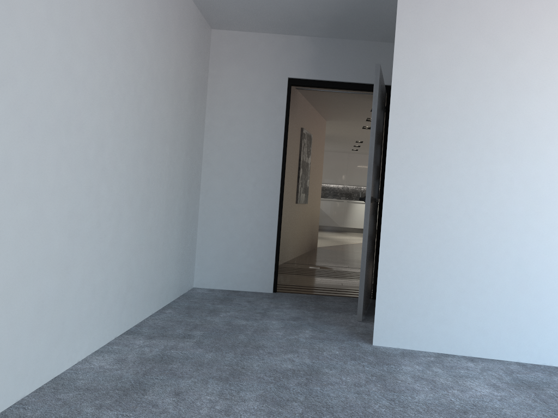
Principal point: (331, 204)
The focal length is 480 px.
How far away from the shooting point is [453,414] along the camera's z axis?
218 cm

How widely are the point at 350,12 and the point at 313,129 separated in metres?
4.29

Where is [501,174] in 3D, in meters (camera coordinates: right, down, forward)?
(1.08, -0.19, 3.05)

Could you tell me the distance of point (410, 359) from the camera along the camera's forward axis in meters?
2.92

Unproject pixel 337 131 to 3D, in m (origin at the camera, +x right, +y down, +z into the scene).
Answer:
(0.12, -1.63, 10.72)

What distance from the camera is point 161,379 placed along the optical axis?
234cm

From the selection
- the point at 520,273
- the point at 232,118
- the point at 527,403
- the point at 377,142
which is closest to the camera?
the point at 527,403

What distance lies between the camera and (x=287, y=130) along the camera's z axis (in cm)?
466

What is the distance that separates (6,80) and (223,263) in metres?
3.03

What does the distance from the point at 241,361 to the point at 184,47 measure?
2520 mm

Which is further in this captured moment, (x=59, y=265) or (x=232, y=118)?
(x=232, y=118)

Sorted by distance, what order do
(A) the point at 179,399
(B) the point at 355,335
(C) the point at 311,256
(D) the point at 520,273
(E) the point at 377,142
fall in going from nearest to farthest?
(A) the point at 179,399, (D) the point at 520,273, (B) the point at 355,335, (E) the point at 377,142, (C) the point at 311,256

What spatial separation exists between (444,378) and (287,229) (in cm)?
451

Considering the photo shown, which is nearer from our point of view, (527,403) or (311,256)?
(527,403)

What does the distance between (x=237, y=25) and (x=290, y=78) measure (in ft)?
2.23

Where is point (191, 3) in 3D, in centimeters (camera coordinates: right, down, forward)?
(-115, -165, 393)

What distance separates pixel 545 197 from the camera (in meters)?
3.01

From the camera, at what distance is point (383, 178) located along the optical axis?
4.67m

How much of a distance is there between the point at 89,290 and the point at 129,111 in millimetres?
1079

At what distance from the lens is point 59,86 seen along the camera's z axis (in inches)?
83.9

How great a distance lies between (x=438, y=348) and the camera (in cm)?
310

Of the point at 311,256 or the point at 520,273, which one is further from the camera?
the point at 311,256

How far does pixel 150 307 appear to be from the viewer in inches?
137
